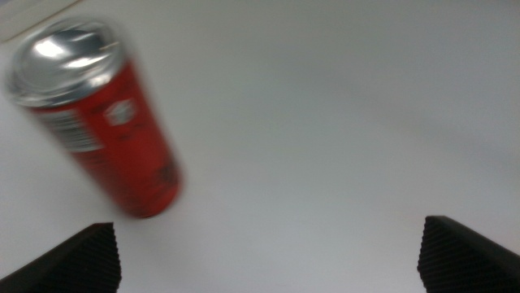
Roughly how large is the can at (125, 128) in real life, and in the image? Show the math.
Real size ≈ 13.7 cm
Edges: (32, 35), (179, 182)
Apparent size = √((179 − 32)² + (182 − 35)²) = 208 px
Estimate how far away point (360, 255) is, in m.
0.264
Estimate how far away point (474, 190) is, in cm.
29.1
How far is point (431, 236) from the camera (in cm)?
11.2
